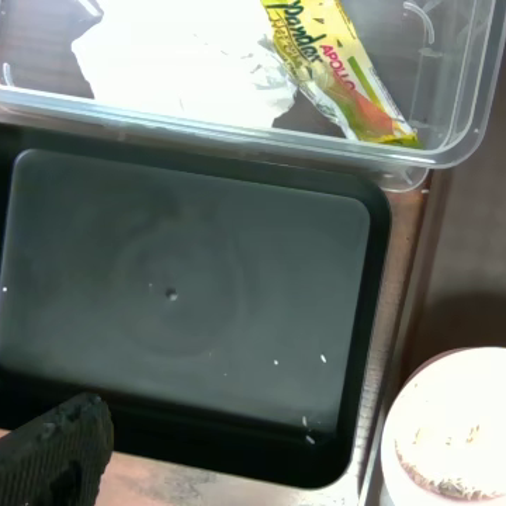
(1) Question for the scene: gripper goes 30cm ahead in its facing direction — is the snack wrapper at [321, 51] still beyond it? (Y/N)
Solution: N
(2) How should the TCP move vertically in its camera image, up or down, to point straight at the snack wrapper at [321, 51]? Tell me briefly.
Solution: I'd say up.
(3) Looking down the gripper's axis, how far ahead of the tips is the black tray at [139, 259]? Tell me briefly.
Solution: Around 20.6cm to go.
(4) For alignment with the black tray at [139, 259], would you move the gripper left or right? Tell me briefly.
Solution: Pretty sure it's left.
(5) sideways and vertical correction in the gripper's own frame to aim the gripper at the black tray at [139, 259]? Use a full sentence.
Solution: It's 11.8cm to the left and 6.8cm down in the gripper's frame.
